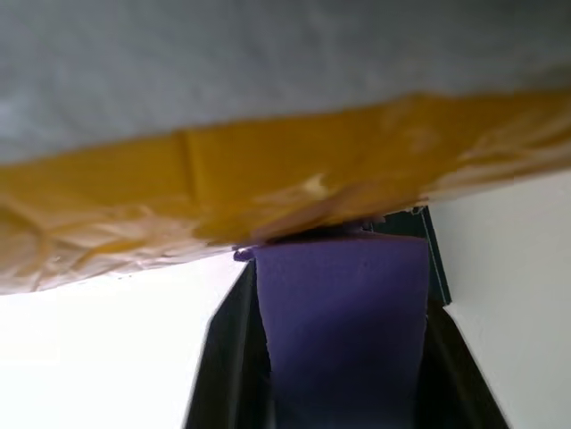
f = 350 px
distance camera to the spot at (384,357): 6 cm
the spot at (407,384) depth value: 6 cm
lens-to-spot at (540,169) distance: 7 cm
camera depth of the spot at (304,347): 6 cm
depth to the spot at (287,375): 6 cm
the spot at (382,357) depth from viewpoint: 6 cm
point-to-point distance the spot at (287,375)–the spot at (540,169): 6 cm
